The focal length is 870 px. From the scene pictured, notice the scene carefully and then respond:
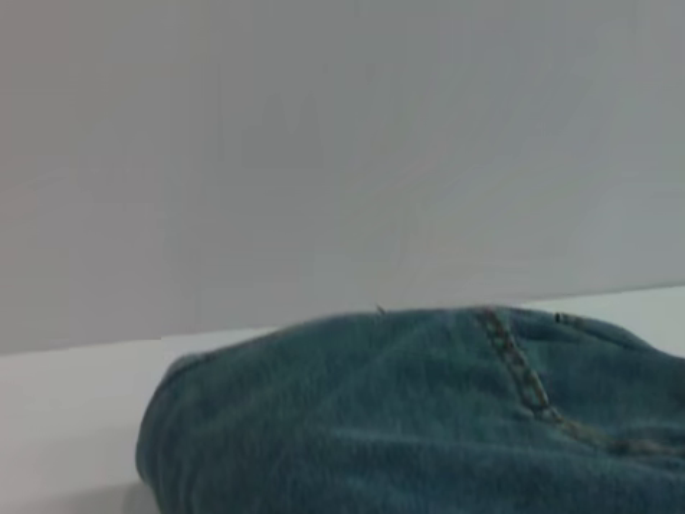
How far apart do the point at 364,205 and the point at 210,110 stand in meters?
0.109

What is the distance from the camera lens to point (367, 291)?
50.2 centimetres

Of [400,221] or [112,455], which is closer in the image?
[112,455]

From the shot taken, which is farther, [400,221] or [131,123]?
[400,221]

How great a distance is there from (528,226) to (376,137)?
139 mm

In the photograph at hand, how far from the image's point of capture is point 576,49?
1.707 feet

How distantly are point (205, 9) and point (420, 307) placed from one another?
0.746 ft

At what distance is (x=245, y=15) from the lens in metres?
0.404

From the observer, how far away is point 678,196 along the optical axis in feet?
2.036

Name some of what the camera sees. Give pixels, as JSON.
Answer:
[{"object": "shorts", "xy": [461, 442]}]

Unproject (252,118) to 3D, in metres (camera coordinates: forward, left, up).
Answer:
(0.425, 0.044, 0.068)

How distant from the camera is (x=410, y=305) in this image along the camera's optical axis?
20.60 inches

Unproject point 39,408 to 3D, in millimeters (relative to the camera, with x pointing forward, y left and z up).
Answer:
(355, 121, -61)

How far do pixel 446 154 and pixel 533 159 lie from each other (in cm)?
6.8

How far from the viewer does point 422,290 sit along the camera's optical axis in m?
0.524

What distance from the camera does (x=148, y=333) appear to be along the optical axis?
17.06 inches

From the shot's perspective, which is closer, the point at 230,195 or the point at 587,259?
the point at 230,195

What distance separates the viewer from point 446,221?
0.515 metres
